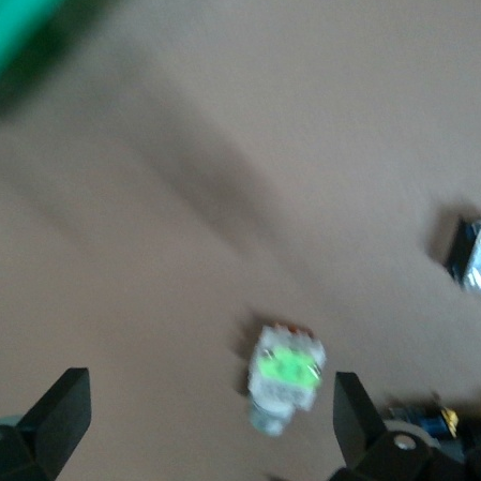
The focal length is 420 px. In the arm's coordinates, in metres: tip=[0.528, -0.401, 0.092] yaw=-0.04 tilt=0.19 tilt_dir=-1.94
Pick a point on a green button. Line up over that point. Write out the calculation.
Green button: at (285, 372)
Spot straight below the gripper: (231, 297)
Gap right in the picture ≈ 0.032 m
Gap up in the picture ≈ -0.034 m
Picture right, in the arm's axes = (cos(yaw), sin(yaw)) = (cos(-0.04), sin(-0.04)) = (0.999, -0.040)
Picture up, in the arm's axes = (-sin(yaw), cos(yaw)) = (0.040, 0.999)
Move = gap right * picture right + gap up * picture up = 0.032 * (0.999, -0.040) + (-0.034) * (0.040, 0.999) = (0.031, -0.035) m
Target = tip + move = (0.528, -0.401) + (0.031, -0.035) = (0.559, -0.436) m
Distance to move = sqrt(0.031^2 + (-0.035)^2) = 0.047 m
Lined up to begin with (within 0.02 m)? 0.047 >= 0.02, so no
